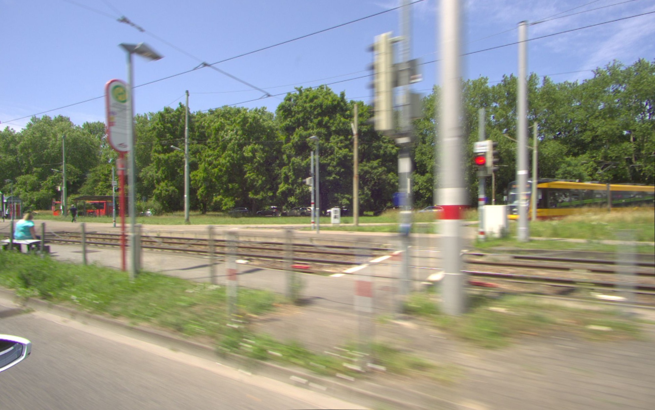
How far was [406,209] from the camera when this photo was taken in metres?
5.02

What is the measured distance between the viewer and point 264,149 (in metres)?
43.6

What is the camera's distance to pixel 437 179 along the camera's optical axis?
191 ft

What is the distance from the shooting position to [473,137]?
179 ft

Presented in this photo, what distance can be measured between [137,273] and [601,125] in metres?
66.8

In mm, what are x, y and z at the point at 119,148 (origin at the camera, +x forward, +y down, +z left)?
(6716, -1212, 4171)

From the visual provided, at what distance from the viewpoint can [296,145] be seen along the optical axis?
4356cm

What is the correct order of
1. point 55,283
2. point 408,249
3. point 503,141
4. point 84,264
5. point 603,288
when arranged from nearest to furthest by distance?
point 408,249 → point 55,283 → point 603,288 → point 84,264 → point 503,141

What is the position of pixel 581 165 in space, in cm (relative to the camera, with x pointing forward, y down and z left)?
(5747, -756, -4355)

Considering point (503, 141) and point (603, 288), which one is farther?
point (503, 141)

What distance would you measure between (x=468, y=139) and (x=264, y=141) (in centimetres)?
3392

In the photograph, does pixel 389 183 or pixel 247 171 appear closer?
pixel 389 183

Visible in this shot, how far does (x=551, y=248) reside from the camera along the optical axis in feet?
33.2

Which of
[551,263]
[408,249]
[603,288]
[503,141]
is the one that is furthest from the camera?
[503,141]

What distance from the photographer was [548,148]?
2218 inches

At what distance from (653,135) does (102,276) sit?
66.5 meters

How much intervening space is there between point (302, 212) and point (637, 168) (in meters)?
55.6

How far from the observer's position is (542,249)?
10.1 meters

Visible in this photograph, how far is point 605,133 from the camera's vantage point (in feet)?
180

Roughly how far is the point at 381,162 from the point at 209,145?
2174 centimetres

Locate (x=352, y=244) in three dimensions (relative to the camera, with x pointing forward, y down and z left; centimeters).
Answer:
(1272, 120, -94)

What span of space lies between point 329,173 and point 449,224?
35.5m
